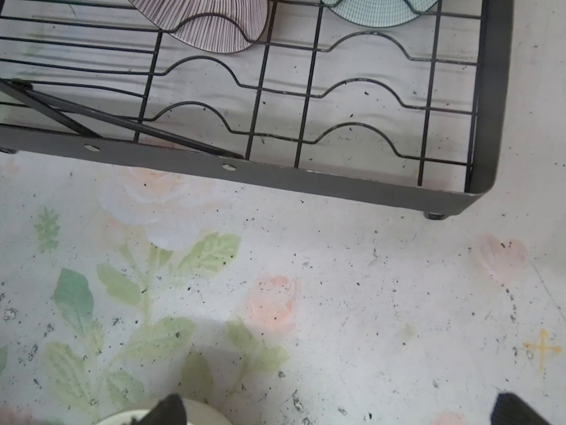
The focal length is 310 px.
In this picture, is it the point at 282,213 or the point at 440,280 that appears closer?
the point at 440,280

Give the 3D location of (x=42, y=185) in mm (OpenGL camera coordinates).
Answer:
(-198, 20, -311)

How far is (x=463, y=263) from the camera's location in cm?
21.0

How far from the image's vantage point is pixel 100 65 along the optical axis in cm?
31.8

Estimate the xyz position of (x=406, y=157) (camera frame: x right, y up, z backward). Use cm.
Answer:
(9.7, 3.9, -23.2)

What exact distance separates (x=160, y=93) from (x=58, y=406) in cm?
24.6

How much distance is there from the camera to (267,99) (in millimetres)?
270

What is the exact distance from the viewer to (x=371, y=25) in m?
0.25

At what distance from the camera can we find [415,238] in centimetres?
22.2

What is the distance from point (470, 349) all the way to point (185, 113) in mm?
285

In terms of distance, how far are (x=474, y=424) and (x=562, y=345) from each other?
82 mm

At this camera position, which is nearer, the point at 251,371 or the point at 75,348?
the point at 251,371

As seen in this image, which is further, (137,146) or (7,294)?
(7,294)

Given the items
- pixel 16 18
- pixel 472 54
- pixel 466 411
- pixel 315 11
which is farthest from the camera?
pixel 16 18

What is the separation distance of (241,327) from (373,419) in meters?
0.12

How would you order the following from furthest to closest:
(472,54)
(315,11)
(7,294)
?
1. (7,294)
2. (315,11)
3. (472,54)

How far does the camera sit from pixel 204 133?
11.01 inches

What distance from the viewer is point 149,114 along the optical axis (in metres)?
0.30

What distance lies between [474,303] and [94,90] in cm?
35.6

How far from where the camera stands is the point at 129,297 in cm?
27.2

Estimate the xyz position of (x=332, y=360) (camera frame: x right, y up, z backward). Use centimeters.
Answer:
(3.8, -10.2, -22.2)

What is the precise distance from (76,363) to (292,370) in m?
0.17

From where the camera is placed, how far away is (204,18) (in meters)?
0.28
